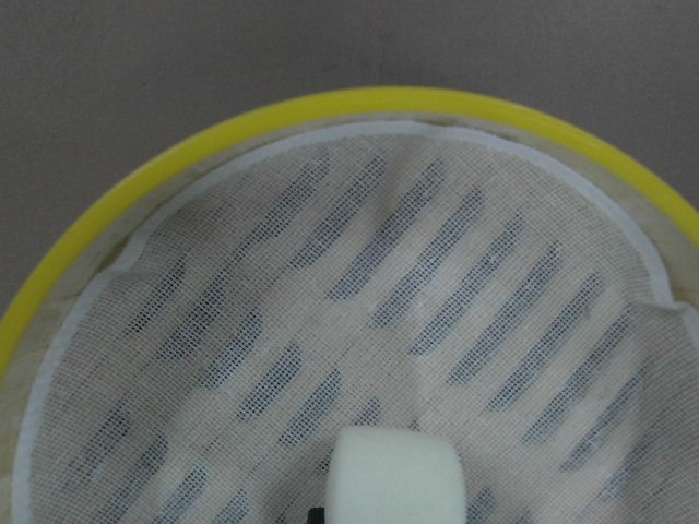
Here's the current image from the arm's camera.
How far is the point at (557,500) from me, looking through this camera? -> It's 6.3 in away.
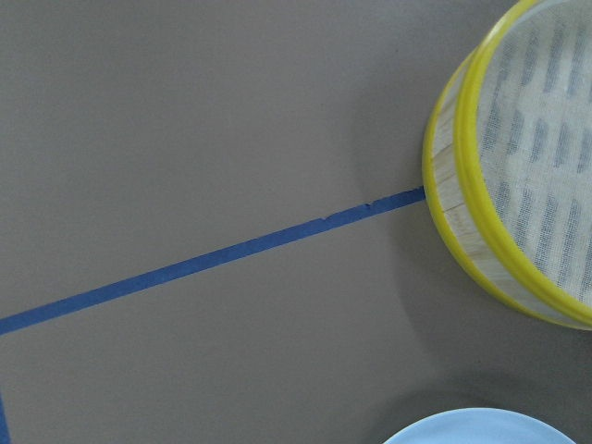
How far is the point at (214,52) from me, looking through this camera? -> It's 11.8 in away.
